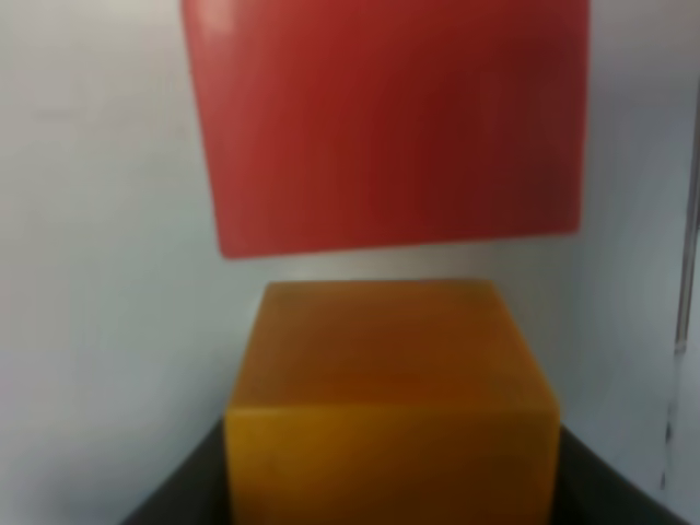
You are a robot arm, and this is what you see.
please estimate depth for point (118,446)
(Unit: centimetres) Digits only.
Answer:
11.8
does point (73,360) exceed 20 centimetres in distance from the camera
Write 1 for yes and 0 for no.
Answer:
0
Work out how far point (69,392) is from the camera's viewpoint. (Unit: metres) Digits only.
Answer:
0.113
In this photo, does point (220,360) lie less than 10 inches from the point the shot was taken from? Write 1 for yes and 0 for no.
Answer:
1
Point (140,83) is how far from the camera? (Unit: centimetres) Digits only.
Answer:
9.6
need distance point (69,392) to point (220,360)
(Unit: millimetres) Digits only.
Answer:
26
